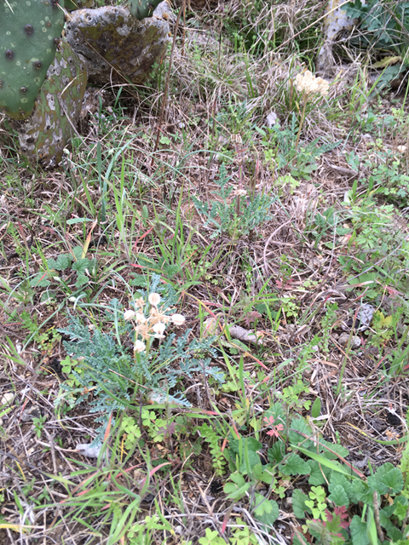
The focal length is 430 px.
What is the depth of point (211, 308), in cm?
82.8
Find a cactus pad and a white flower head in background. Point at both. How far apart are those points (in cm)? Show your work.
Cactus pad: pixel (54, 109), depth ≈ 90.8 cm
White flower head in background: pixel (311, 83), depth ≈ 99.1 cm
Difference in the image plane ≈ 57.1 cm
Depth difference = 99.1 - 90.8 = 8.3 cm
Straight-line distance = √(difference in the image plane² + depth difference²) = √(57.1² + 8.3²) = 57.7 cm
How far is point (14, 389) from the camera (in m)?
0.72
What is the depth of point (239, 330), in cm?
80.4
